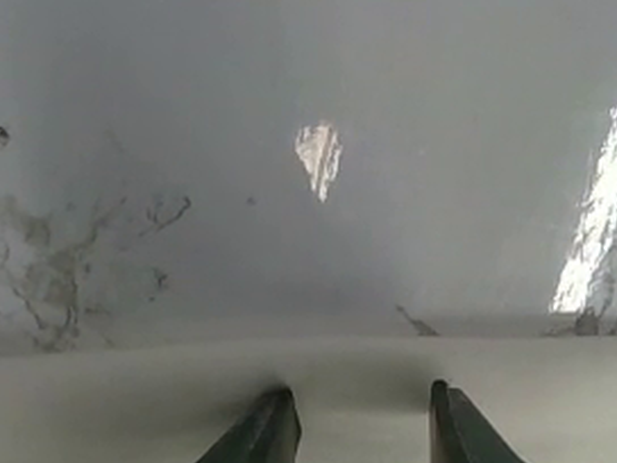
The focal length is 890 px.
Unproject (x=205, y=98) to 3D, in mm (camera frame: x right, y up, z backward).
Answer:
(-15, 19, -131)

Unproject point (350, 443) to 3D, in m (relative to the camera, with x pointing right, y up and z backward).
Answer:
(0.008, -0.039, -0.159)

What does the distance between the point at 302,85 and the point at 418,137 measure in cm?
2.1

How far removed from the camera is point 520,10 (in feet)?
0.452

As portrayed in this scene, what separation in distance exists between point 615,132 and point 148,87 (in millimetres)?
77

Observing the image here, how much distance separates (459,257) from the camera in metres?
0.151

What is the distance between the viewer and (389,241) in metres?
0.146

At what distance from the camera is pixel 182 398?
148 mm

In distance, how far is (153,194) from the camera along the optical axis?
13.4 centimetres

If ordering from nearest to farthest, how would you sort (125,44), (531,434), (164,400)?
(125,44) → (164,400) → (531,434)

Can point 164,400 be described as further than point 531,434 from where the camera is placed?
No

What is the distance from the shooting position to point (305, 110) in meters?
0.135

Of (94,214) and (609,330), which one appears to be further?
(609,330)

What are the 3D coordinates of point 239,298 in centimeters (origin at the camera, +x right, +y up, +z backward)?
(-1.1, -1.1, -14.3)

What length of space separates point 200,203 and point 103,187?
14 mm

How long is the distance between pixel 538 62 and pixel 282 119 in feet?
0.138

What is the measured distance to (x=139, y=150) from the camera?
0.431ft

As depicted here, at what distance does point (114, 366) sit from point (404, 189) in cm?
5.4

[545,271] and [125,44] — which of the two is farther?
[545,271]

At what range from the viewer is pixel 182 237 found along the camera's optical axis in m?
0.138

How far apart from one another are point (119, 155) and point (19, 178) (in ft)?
0.046

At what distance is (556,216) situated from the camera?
15.3cm

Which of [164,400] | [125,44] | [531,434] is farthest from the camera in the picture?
[531,434]
